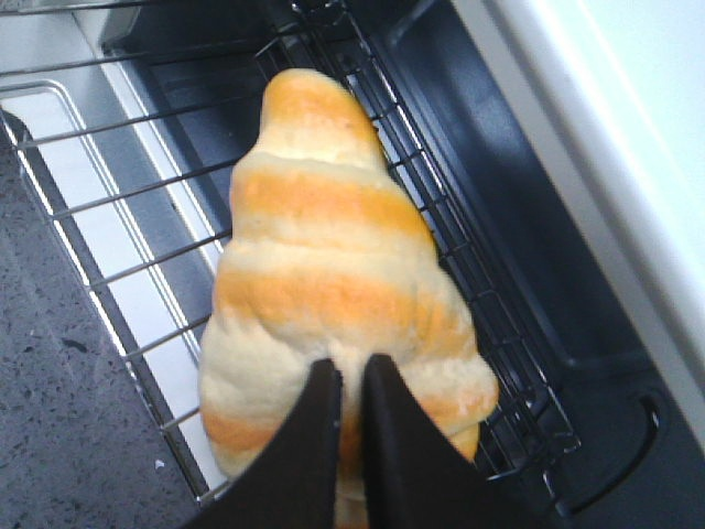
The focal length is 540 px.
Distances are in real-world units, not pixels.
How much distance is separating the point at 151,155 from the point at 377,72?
11.1cm

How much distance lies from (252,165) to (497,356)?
220 millimetres

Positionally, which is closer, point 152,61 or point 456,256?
point 152,61

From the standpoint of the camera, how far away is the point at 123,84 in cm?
22.3

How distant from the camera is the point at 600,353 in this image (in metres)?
0.307

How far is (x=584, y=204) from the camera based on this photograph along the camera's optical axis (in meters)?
0.111

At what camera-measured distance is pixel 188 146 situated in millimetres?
234

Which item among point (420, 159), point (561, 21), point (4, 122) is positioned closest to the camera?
point (561, 21)

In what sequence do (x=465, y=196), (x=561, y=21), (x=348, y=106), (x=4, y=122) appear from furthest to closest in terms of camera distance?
(x=465, y=196) > (x=4, y=122) > (x=348, y=106) > (x=561, y=21)

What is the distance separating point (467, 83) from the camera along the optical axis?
31.7cm

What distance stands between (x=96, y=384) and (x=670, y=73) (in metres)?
0.222

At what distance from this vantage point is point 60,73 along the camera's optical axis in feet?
0.689

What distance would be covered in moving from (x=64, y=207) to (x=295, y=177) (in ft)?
0.392

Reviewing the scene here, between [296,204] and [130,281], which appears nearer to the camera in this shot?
[296,204]

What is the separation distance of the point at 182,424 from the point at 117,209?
0.084m

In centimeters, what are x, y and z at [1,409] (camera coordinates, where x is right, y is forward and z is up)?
(-12.9, 19.7, -5.7)

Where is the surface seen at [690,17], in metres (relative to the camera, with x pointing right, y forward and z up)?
(0.100, 0.162, 0.070)

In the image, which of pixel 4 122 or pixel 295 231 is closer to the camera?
pixel 295 231

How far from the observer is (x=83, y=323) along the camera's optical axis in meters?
0.223

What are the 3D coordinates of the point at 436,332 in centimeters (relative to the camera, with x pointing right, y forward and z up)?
(1.9, 12.6, -1.9)

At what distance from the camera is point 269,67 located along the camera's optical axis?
284mm

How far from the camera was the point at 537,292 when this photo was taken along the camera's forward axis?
32.5 cm
